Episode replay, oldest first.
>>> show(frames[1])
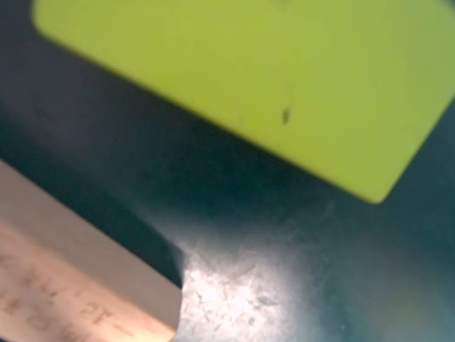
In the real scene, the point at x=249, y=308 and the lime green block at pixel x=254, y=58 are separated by 61mm, point to point.
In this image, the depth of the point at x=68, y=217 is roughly 69mm.
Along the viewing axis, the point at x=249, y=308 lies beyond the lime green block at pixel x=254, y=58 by 23mm.
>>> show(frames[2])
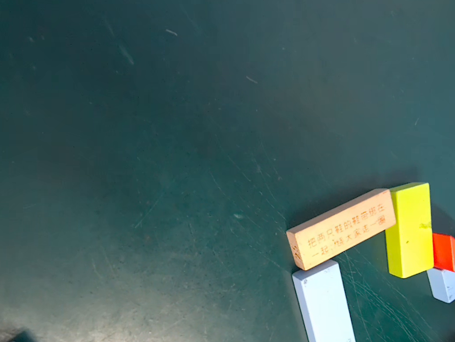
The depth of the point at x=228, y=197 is 181mm.
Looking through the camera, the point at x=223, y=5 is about 180mm away.
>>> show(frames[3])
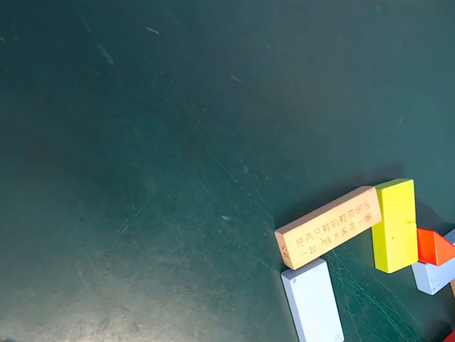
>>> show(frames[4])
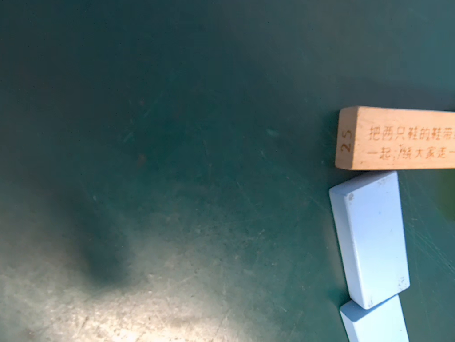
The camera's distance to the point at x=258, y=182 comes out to 131mm.
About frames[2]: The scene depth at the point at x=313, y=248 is 178mm.
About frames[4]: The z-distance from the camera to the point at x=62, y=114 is 114mm.
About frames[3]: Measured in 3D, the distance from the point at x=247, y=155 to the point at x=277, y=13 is 80mm.
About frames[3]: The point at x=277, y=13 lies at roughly 186mm from the camera.
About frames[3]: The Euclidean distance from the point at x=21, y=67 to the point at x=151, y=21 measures 64mm.
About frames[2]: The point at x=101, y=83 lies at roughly 168mm from the camera.
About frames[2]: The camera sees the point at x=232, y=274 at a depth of 182mm.
